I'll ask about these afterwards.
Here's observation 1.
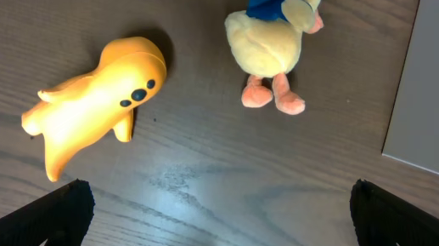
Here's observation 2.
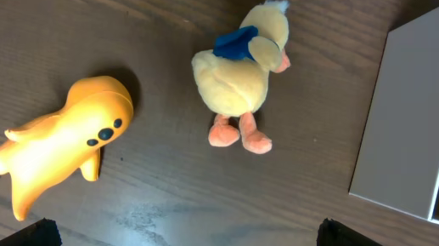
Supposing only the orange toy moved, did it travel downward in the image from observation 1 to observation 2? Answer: yes
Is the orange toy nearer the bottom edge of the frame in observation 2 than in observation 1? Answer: yes
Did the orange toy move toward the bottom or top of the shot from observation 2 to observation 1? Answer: top
